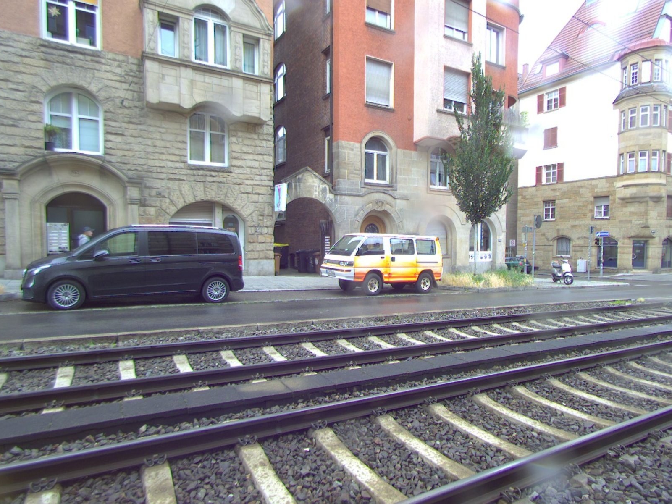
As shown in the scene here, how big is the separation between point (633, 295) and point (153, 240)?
15102 millimetres

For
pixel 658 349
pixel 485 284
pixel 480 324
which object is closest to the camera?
pixel 658 349

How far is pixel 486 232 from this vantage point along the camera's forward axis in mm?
23218

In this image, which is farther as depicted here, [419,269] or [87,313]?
[419,269]

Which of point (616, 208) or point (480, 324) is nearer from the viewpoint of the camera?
point (480, 324)

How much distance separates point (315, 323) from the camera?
7807 millimetres

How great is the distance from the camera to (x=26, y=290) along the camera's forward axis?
8.95 m

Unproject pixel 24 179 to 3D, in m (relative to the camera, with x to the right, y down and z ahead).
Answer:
(-9.26, -2.07, 12.61)

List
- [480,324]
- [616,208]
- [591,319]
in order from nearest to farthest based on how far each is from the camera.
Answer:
[480,324], [591,319], [616,208]

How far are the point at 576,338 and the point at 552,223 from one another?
34794 mm

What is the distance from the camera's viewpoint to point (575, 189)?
1399 inches

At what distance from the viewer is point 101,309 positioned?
30.9ft

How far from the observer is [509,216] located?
4507 centimetres

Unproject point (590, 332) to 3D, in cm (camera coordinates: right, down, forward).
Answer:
(455, 138, 725)

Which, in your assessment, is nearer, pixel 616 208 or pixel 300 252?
pixel 300 252

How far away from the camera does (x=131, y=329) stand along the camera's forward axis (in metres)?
9.75

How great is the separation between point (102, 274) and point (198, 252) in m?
2.12

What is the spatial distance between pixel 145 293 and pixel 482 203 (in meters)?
12.7

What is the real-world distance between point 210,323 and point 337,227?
846 centimetres

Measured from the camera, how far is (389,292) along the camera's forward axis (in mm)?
13355

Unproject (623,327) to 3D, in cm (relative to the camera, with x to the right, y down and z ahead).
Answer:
(559, 141, 787)

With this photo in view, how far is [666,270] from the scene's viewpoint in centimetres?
3189

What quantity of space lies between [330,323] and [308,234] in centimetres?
1280
